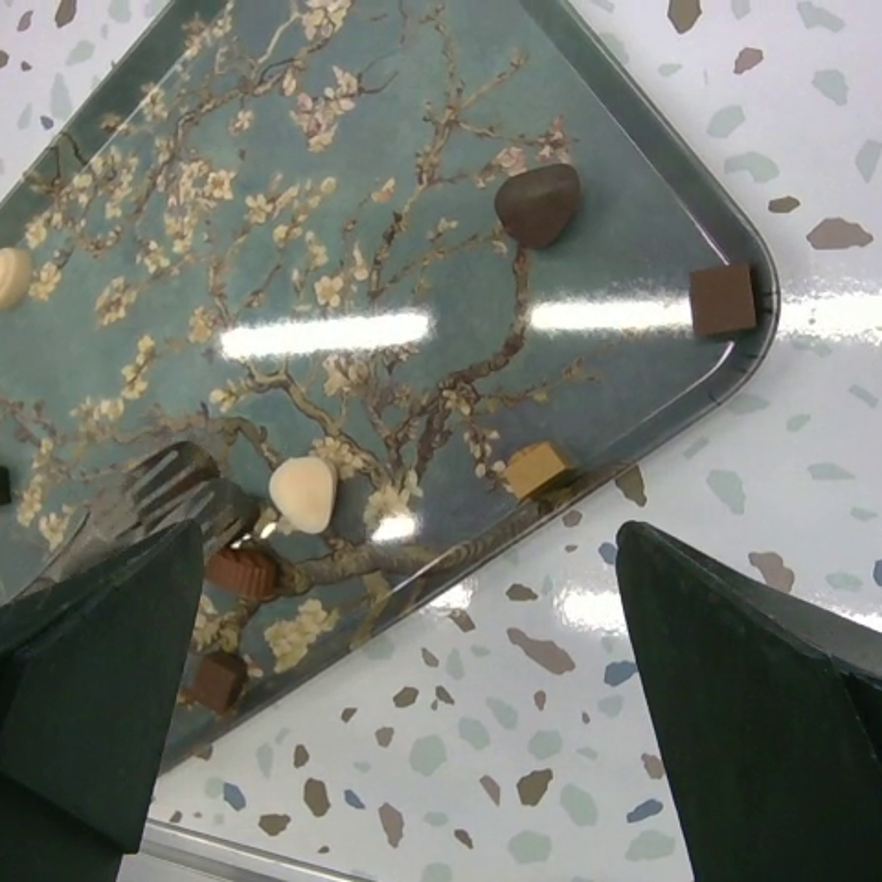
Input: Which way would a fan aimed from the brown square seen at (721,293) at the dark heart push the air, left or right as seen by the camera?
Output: left
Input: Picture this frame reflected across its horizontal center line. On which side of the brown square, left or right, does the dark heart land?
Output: left
